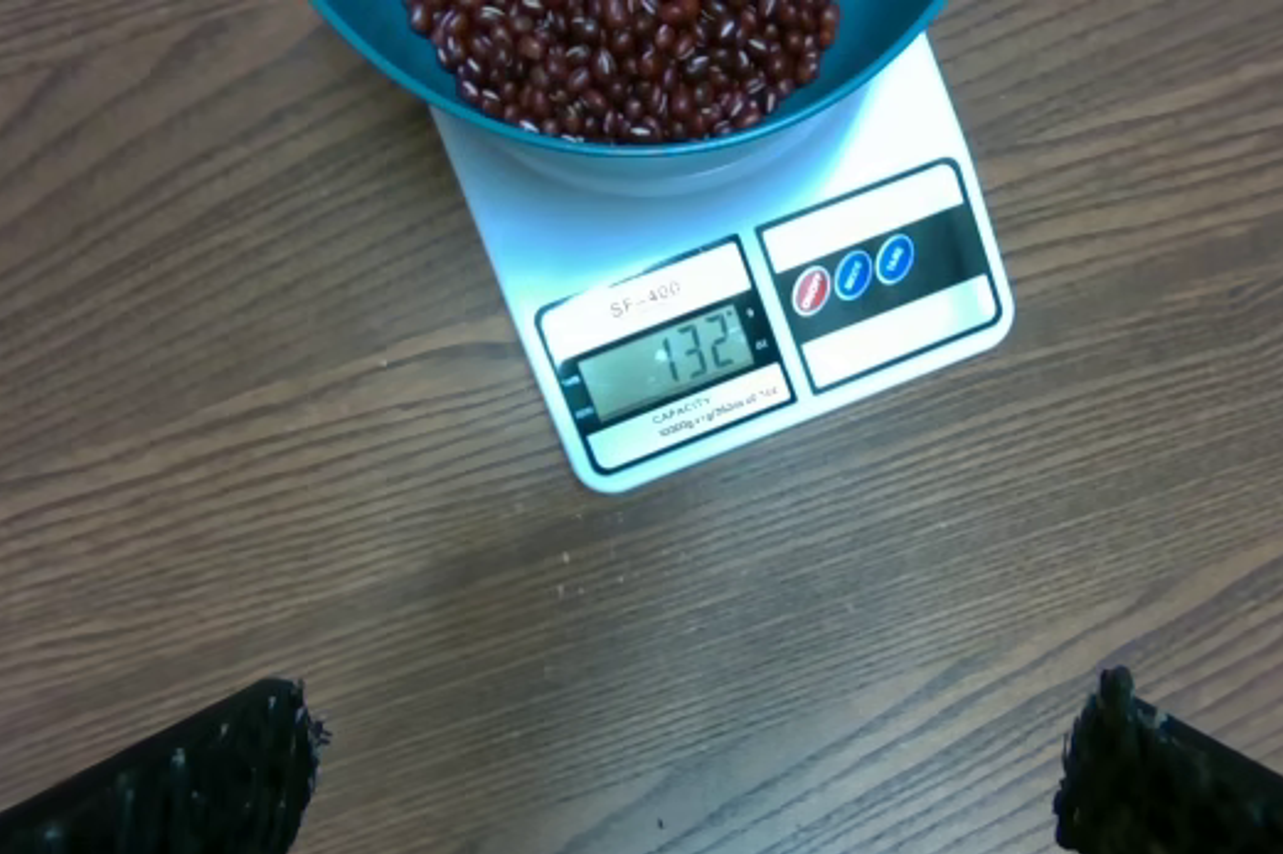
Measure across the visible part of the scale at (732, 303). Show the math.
Actual size ≈ 15.1 cm
Edge pixels: (511, 309), (961, 136)
Size in the image = √((961 - 511)² + (309 - 136)²) = 482 px
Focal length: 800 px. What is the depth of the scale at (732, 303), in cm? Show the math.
Depth = focal length · actual size / size in the image = 800 · 15.1 / 482 = 25.1 cm
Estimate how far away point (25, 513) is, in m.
0.257
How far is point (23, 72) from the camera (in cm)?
25.4
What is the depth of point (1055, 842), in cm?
28.1
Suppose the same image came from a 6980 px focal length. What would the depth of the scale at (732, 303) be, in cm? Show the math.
Depth = focal length · actual size / size in the image = 6980 · 15.1 / 482 = 218.7 cm
